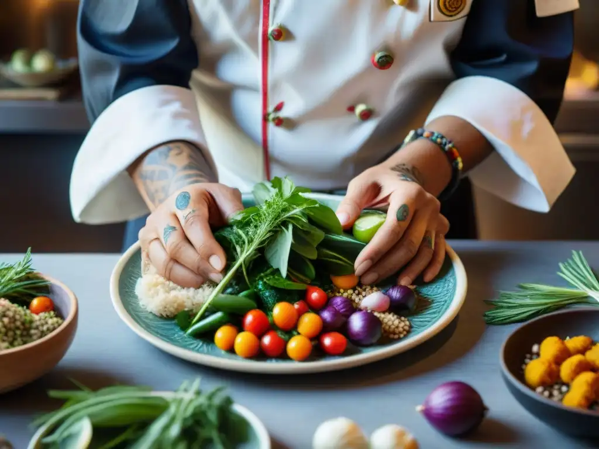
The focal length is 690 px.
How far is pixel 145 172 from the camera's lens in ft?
4.08

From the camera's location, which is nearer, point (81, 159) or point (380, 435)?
point (380, 435)

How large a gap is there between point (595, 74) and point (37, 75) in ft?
6.54

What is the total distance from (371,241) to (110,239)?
195 centimetres

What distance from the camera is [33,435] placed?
75cm

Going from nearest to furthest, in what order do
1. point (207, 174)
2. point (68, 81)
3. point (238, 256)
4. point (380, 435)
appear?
point (380, 435), point (238, 256), point (207, 174), point (68, 81)

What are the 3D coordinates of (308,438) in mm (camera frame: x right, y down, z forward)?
(10, 235, 756)

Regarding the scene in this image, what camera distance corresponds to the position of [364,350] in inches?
34.9

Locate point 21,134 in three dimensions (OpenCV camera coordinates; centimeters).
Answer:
(-102, -33, 252)

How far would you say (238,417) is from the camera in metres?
0.68

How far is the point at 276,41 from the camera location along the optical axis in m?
1.29

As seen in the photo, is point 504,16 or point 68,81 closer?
point 504,16

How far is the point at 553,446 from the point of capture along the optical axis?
2.43 ft

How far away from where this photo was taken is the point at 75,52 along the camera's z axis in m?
2.71

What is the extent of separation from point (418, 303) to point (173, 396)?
1.47ft

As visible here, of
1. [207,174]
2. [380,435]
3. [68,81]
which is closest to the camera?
[380,435]

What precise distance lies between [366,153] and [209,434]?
878 millimetres

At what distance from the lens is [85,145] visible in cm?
130

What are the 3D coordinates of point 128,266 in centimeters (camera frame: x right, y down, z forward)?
(-27, 7, 109)

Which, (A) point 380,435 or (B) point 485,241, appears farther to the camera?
(B) point 485,241

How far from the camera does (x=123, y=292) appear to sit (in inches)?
40.2

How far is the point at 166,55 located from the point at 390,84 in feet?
1.43

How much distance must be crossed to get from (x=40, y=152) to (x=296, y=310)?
76.1 inches
